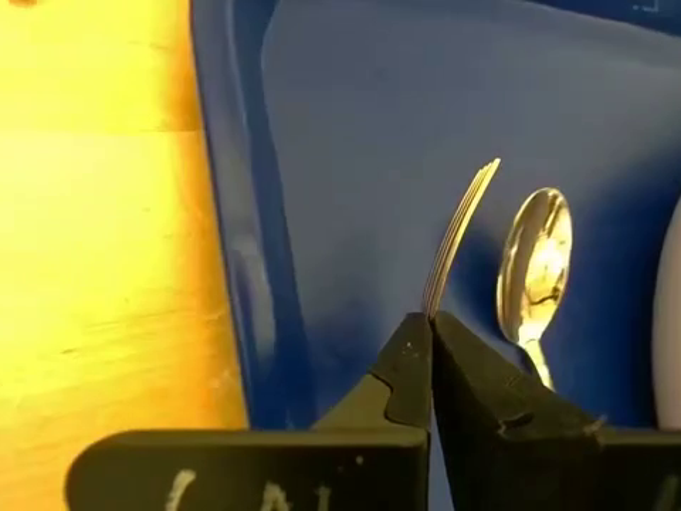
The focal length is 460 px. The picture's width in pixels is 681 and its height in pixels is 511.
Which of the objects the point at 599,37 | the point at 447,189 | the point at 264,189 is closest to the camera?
the point at 264,189

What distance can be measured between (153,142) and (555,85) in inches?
6.50

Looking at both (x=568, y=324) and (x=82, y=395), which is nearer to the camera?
(x=82, y=395)

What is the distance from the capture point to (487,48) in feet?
0.591

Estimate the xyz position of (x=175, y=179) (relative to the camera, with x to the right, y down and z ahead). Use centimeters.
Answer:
(-4.2, -2.0, 12.2)

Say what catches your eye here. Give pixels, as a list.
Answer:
- fork [460, 233]

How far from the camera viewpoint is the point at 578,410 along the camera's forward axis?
0.196ft

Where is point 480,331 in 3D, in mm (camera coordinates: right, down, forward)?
(48, 26, 154)

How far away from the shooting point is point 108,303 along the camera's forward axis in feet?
0.368

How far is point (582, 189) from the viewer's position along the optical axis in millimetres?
188

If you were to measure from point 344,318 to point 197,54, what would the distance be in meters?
0.079

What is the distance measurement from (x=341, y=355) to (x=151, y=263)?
0.186 feet

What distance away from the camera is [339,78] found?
14.9 cm

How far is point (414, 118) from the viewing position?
160 millimetres

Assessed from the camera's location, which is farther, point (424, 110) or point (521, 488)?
point (424, 110)

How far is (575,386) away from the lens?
16.8 cm

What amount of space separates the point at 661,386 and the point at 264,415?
5.85 inches

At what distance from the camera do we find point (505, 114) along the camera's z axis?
0.585 ft
